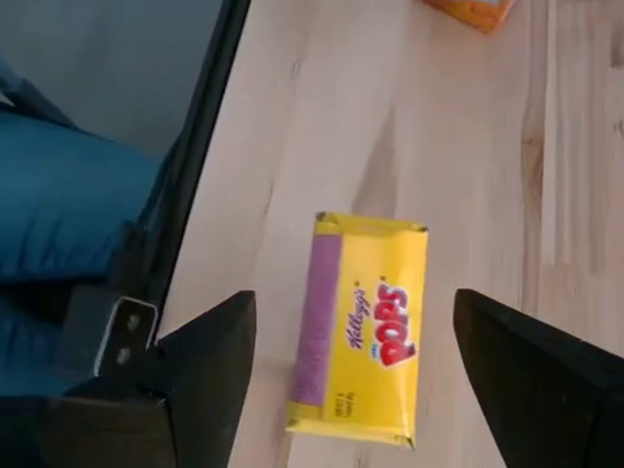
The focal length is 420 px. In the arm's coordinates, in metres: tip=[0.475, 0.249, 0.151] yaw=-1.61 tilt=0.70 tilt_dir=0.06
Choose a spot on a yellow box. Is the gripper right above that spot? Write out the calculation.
Yellow box: pixel (356, 368)
Spot straight below the gripper: (360, 319)
Offset right in the image ≈ 0.000 m
Offset up in the image ≈ -0.015 m
Image right, in the arm's axes = (cos(yaw), sin(yaw)) = (cos(-1.61), sin(-1.61)) = (-0.039, -0.999)
Image up, in the arm's axes = (-sin(yaw), cos(yaw)) = (0.999, -0.039)
Move = offset right · image right + offset up · image up = 0.000 · (-0.039, -0.999) + (-0.015) · (0.999, -0.039) = (-0.015, 0.001) m
Target = tip + move = (0.475, 0.249) + (-0.015, 0.001) = (0.460, 0.250) m
Distance to move = √((-0.015)² + 0.001²) = 0.015 m
Lined up (within 0.02 m)? 0.015 < 0.02, so yes
